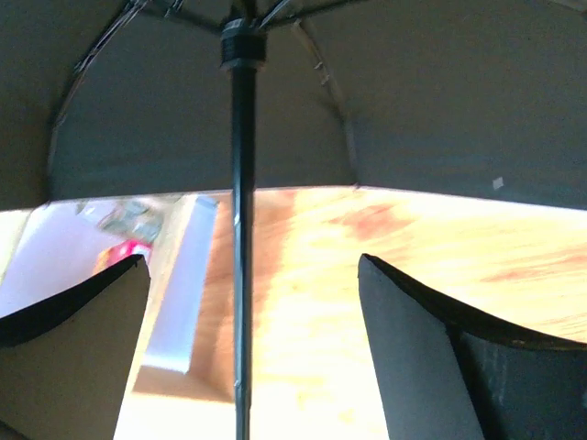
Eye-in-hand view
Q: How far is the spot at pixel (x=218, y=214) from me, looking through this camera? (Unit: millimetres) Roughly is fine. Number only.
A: 947
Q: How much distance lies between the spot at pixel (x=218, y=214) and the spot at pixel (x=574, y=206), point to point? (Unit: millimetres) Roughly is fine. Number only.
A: 694
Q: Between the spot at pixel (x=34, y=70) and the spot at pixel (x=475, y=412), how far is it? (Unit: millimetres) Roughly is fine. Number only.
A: 378
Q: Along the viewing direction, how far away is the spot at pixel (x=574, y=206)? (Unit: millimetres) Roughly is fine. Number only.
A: 446
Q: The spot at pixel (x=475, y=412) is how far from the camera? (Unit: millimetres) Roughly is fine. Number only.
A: 73
